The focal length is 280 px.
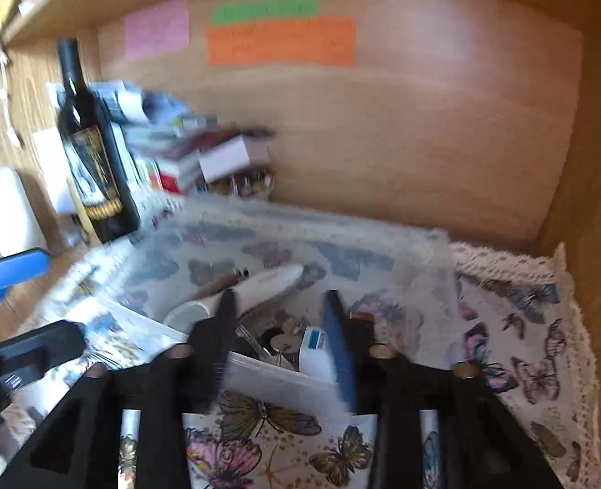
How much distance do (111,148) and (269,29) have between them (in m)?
0.255

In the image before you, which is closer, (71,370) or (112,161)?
(71,370)

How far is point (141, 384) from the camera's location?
2.57 inches

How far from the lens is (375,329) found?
0.242m

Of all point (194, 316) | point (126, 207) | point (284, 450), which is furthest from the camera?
point (126, 207)

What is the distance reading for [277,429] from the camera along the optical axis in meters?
0.170

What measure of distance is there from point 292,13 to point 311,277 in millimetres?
318

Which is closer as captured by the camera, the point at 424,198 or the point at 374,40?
the point at 374,40

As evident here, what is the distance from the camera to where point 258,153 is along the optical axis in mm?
354

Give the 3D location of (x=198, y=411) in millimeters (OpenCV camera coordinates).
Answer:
(-27, 47, 65)

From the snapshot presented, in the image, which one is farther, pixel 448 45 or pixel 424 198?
pixel 424 198

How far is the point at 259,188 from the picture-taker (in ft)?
1.159

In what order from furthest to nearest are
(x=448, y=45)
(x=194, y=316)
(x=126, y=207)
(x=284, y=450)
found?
1. (x=126, y=207)
2. (x=448, y=45)
3. (x=194, y=316)
4. (x=284, y=450)

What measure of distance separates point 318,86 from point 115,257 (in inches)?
13.23

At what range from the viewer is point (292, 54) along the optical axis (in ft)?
0.974

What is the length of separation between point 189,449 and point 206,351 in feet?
0.474

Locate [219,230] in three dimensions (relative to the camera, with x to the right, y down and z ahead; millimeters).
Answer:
(-103, -17, 349)

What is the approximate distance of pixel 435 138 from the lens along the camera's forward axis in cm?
30.7

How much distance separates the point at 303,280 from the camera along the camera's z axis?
289mm

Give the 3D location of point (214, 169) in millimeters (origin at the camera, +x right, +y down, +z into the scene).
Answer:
(-111, -97, 343)

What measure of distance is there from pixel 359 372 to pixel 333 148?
331 mm

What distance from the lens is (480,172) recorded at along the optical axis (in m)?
0.309

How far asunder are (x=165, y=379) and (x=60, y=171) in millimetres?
445
